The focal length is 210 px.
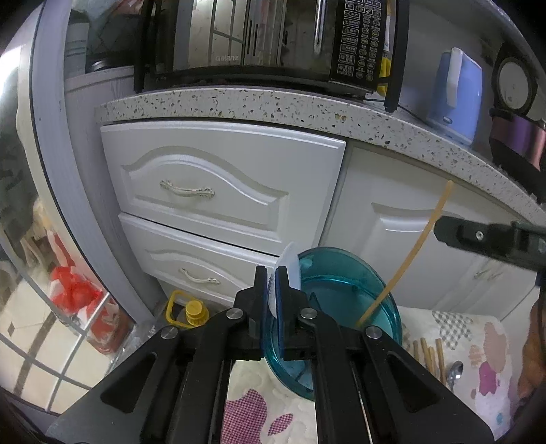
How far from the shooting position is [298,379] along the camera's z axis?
118 millimetres

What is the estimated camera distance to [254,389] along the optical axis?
18.5cm

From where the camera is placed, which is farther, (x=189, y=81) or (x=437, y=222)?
(x=189, y=81)

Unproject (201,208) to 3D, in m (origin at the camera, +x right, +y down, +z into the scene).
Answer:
(-0.116, -0.025, 0.344)

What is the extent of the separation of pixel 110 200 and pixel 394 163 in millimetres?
583

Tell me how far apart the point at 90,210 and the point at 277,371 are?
19.40 inches

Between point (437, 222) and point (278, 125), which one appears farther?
point (278, 125)

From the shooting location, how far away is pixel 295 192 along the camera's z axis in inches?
11.12

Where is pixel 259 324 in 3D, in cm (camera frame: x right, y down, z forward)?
(-0.4, 4.0, 7.7)

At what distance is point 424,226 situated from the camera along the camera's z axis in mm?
278

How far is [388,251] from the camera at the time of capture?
0.328m

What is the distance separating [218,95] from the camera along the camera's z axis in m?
0.225

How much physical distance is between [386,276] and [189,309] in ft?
1.386

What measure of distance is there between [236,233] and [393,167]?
0.266 meters

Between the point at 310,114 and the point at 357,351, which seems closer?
the point at 357,351

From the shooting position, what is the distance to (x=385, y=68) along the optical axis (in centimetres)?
34.5

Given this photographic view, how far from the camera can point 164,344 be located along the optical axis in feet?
0.194
